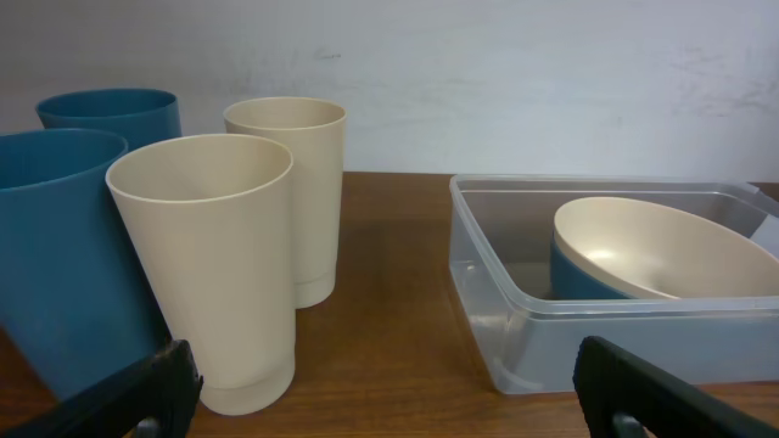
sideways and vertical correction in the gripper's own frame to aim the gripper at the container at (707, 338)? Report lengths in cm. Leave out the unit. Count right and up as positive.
[21.1, -11.3]
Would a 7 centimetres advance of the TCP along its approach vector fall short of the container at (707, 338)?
Yes.
